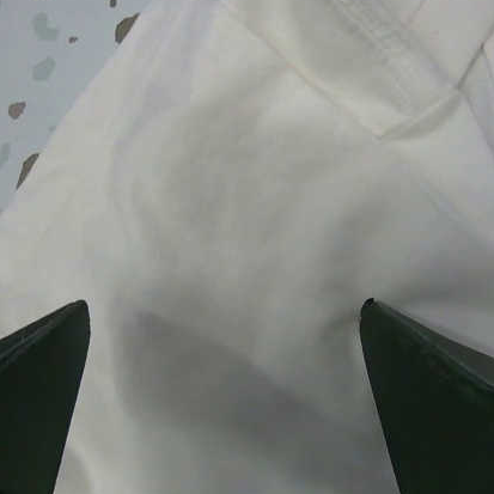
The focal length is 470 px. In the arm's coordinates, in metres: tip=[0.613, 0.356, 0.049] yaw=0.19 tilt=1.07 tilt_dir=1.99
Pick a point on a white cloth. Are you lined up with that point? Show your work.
White cloth: pixel (273, 165)
Where the gripper would land if it went straight down: (251, 315)
Offset right in the image ≈ 0.010 m
Offset up in the image ≈ 0.055 m
Image right, in the arm's axes = (cos(yaw), sin(yaw)) = (cos(0.19), sin(0.19)) = (0.982, 0.189)
Image up, in the arm's axes = (-sin(yaw), cos(yaw)) = (-0.189, 0.982)
Move = offset right × image right + offset up × image up = 0.010 × (0.982, 0.189) + 0.055 × (-0.189, 0.982) = (-0.001, 0.056) m
Target = tip + move = (0.613, 0.356) + (-0.001, 0.056) = (0.612, 0.412) m
Length of the move = √((-0.001)² + 0.056²) = 0.056 m
Lined up (within 0.02 m)? 0.056 ≥ 0.02, so no
